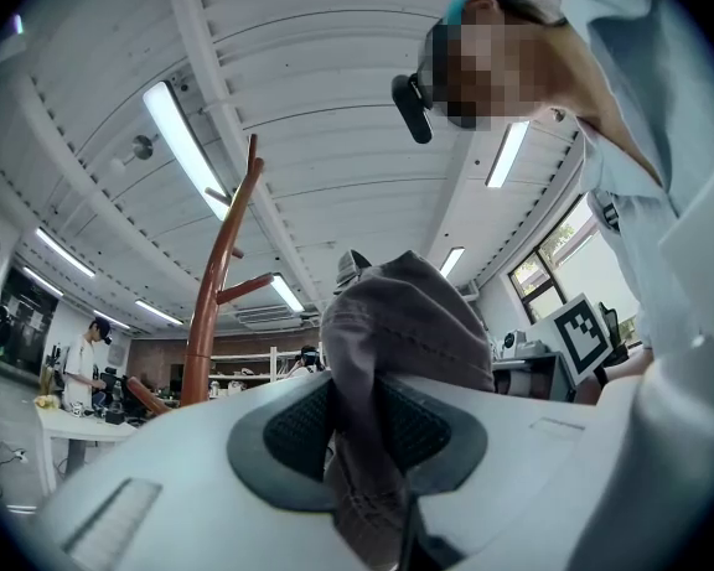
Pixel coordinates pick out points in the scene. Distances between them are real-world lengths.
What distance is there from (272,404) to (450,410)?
2.91 inches

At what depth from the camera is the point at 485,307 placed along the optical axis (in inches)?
165.64

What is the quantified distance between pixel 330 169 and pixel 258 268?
1.907 m

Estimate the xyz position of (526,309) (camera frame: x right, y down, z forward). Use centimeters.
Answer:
(365.0, 53.7, 325.5)

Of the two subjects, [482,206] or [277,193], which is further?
[482,206]

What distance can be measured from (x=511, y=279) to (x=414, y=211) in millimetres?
3260

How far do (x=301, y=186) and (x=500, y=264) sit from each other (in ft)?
13.258

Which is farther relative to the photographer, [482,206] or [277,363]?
[277,363]

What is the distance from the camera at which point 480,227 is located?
2.607 m

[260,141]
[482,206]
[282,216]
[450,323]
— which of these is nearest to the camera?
[450,323]

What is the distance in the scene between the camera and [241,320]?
3.886 metres

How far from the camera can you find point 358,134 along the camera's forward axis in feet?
4.373

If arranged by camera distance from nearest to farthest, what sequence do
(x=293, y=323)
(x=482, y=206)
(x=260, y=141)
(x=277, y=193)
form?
(x=260, y=141), (x=277, y=193), (x=482, y=206), (x=293, y=323)

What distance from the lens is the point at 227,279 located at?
2.832 meters

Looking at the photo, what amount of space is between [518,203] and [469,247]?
3.615 feet

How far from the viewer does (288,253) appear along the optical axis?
7.514 feet

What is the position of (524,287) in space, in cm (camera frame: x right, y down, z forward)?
(367.3, 8.3, 332.1)

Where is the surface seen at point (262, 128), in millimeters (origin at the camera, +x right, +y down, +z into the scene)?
(-765, -1276, 1133)

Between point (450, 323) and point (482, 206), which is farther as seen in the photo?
point (482, 206)

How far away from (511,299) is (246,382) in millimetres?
6195

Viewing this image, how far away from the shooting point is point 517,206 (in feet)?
7.350

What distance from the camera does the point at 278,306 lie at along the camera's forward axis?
3818 millimetres

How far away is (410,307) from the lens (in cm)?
11.1
